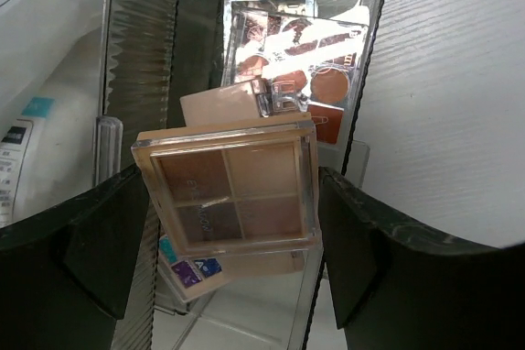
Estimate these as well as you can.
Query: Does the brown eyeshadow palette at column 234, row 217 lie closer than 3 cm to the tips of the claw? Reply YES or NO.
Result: YES
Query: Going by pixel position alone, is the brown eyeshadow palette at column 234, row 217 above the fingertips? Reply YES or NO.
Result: NO
